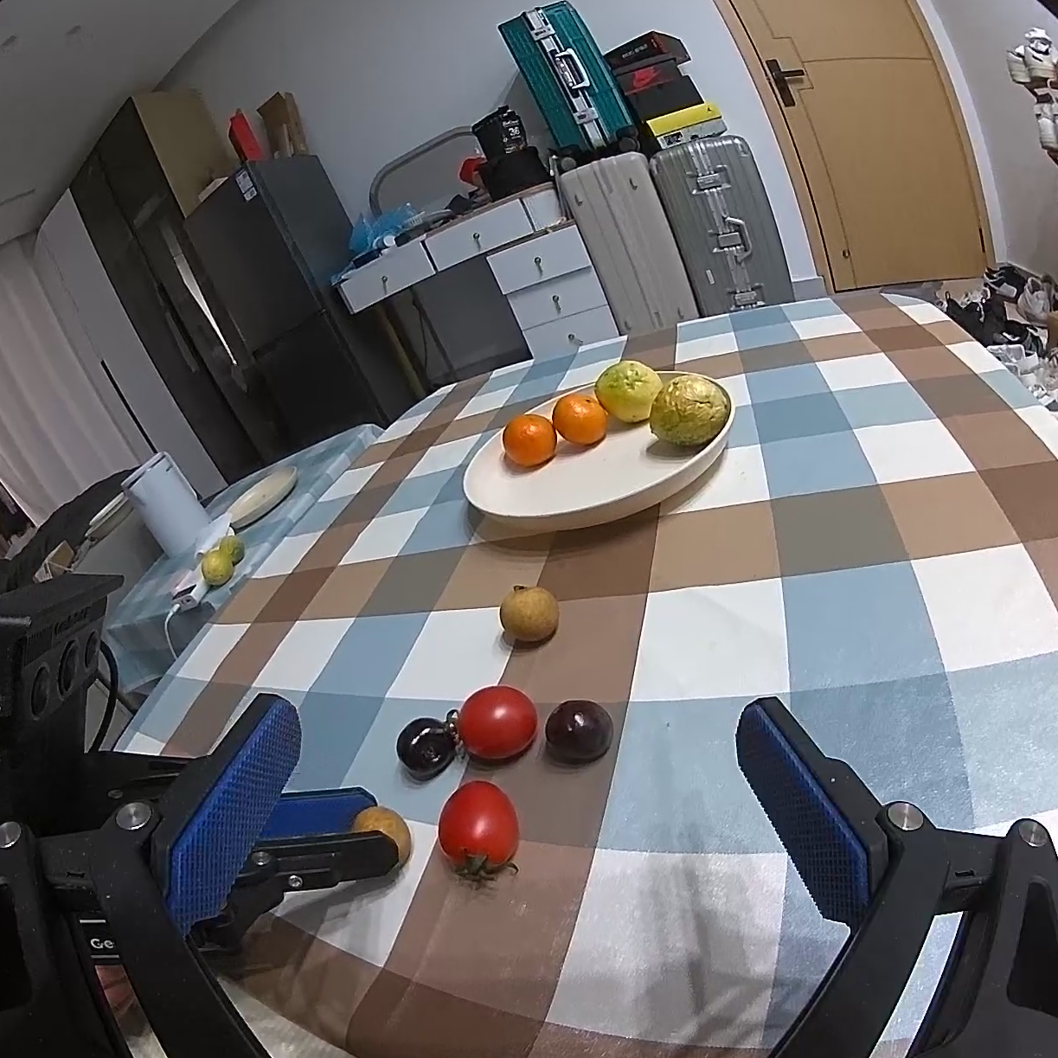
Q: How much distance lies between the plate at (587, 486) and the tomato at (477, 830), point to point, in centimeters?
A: Around 24.9cm.
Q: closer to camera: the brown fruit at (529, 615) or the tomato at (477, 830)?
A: The tomato.
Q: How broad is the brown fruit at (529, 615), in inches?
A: Around 1.1in.
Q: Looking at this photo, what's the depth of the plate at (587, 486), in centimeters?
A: Around 36.0cm.
